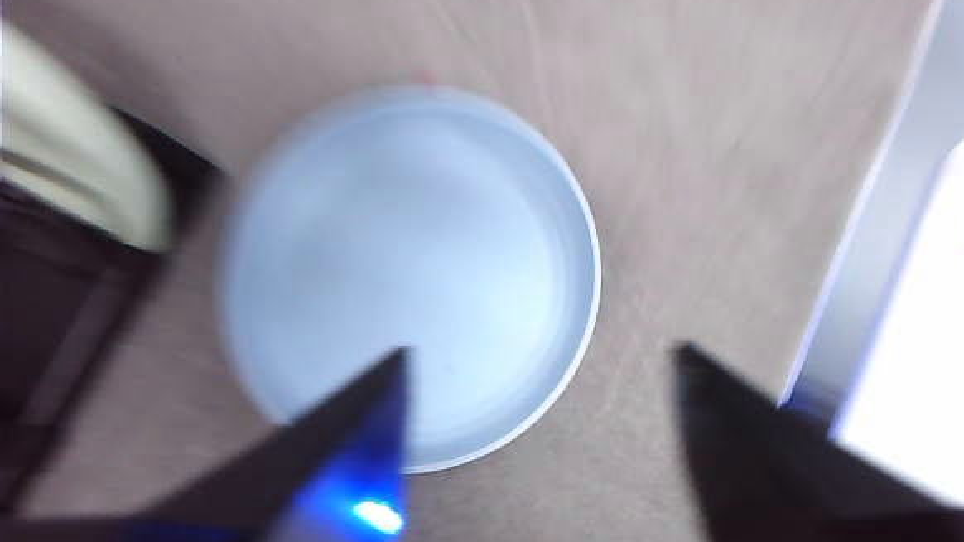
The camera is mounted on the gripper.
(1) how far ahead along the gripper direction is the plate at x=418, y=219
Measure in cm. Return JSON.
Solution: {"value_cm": 28.6}
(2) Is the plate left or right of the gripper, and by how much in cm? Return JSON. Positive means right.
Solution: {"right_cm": -7.0}
